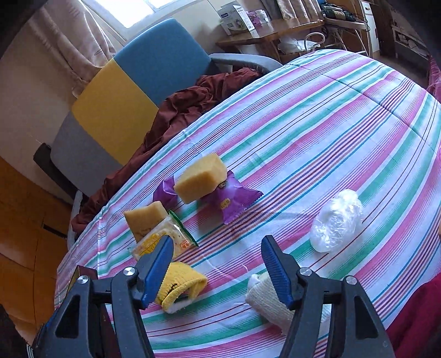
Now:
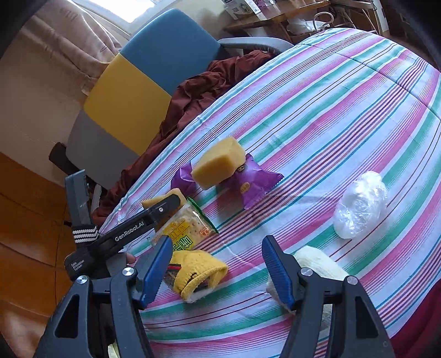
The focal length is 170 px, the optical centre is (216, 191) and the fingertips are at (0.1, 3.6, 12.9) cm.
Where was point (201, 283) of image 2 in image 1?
[181, 294]
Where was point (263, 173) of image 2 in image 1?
[243, 190]
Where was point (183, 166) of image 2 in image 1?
[166, 179]
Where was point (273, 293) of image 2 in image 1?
[252, 304]
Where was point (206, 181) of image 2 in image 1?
[189, 195]
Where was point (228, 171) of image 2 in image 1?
[210, 187]
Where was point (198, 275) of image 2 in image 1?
[179, 286]
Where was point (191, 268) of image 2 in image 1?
[172, 279]
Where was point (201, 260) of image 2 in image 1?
[181, 271]
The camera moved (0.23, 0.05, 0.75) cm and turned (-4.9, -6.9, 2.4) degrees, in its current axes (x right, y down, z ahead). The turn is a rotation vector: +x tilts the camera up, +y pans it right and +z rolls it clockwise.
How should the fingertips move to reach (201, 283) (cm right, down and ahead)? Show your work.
Same point in image 1: (181, 294)
Lens distortion: too large to triangulate
Depth ≈ 17.3 cm
Right of the camera ≈ -1.8 cm
Down from the camera ≈ 10.5 cm
From the fingertips = (right, down, depth) - fingertips = (-1.8, 10.5, 17.3) - (0.1, 3.6, 12.9) = (-1.9, 6.9, 4.4) cm
Between the fingers? no
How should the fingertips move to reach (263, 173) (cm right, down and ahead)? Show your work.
Same point in image 1: (243, 190)
Lens distortion: small
Corrected for the turn = (243, 190) rotated by (4.9, 6.9, -2.4) degrees = (264, 174)
Parallax in x = 264 - 263 = 1 px, too small to triangulate
Depth ≈ 18.4 cm
Right of the camera ≈ 5.2 cm
Down from the camera ≈ -2.1 cm
From the fingertips = (right, down, depth) - fingertips = (5.2, -2.1, 18.4) - (0.1, 3.6, 12.9) = (5.1, -5.7, 5.5) cm
Between the fingers? no
